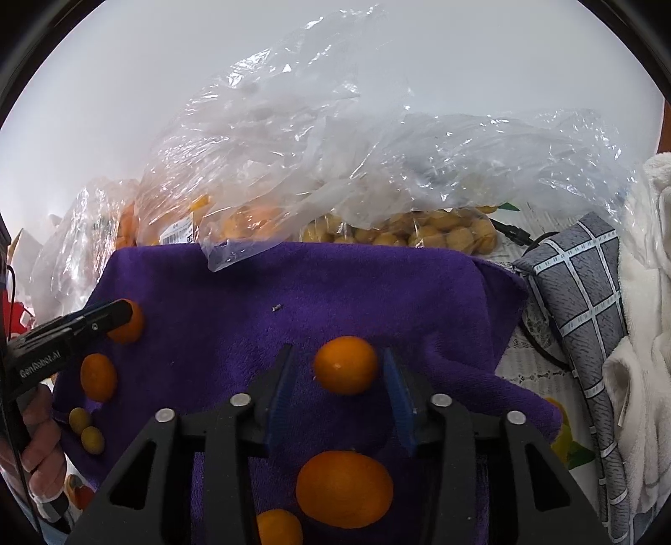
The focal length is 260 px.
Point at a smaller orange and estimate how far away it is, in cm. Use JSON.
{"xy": [345, 365], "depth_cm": 11.4}
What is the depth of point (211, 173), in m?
0.190
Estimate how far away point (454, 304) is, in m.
0.130
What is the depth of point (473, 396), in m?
0.089
